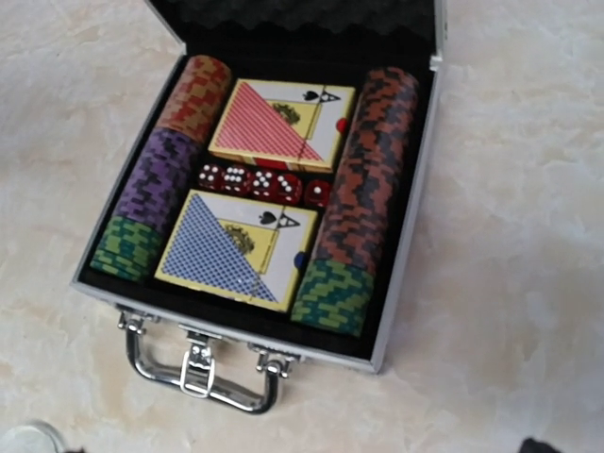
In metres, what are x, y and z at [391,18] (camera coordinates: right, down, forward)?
(0.061, -0.136, 0.296)

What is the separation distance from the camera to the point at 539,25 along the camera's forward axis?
0.347 metres

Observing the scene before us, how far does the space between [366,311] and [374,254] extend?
3.1 cm

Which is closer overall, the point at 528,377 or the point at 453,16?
the point at 528,377

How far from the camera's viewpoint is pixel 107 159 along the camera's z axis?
0.383 m

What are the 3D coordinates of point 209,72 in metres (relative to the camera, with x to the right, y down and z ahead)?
(-0.065, -0.113, 0.340)

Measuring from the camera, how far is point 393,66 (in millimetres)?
308

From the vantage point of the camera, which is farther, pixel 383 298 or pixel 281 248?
pixel 281 248

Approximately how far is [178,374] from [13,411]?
5.52 inches

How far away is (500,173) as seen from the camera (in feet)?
0.991

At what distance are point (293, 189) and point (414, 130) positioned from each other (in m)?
0.085

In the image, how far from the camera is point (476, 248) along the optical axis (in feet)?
0.934

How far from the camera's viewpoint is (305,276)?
0.264 m

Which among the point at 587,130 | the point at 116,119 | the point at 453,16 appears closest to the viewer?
the point at 587,130

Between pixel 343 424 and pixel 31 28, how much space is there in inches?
21.61

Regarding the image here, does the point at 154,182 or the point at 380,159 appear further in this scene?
the point at 154,182

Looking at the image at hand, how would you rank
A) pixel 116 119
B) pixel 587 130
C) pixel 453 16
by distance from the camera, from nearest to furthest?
pixel 587 130 → pixel 453 16 → pixel 116 119

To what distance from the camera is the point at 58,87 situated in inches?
17.42

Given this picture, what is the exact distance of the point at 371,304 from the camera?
25.6 cm

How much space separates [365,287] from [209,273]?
0.097m

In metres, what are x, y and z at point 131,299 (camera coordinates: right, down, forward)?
(-0.101, 0.045, 0.284)

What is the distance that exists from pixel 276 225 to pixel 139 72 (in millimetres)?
234

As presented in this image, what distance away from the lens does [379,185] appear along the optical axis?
0.270 m
